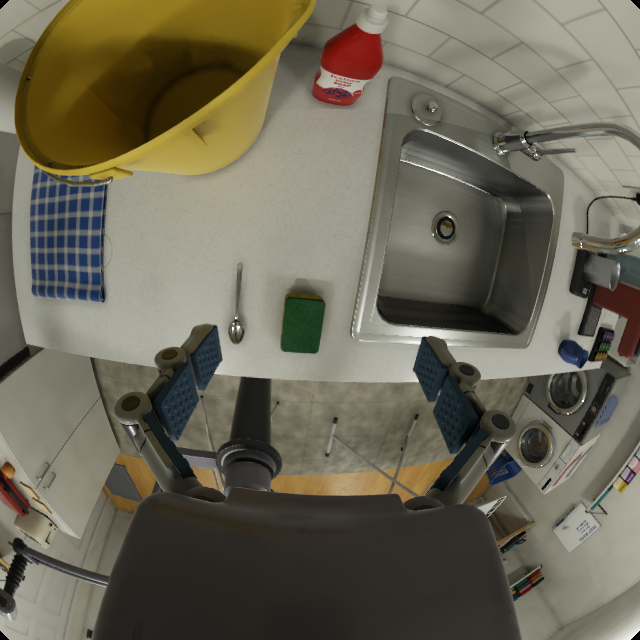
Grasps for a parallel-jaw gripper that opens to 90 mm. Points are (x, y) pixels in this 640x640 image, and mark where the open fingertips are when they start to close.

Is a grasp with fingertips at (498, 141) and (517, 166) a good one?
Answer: No

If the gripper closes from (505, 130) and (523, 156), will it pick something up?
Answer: Yes

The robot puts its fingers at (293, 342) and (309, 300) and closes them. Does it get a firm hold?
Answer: No

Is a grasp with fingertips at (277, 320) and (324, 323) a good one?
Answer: Yes

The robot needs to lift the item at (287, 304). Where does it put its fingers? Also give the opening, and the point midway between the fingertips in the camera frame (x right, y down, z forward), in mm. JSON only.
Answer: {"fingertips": [[276, 319], [325, 323]], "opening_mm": 86, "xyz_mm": [-32, 3, 456]}

